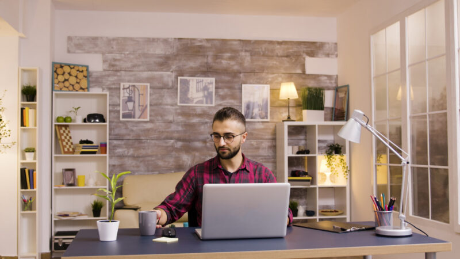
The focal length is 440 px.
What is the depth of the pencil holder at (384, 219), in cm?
222.3
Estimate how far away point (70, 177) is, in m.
5.13
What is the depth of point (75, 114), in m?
5.17
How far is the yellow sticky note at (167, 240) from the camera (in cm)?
200.4
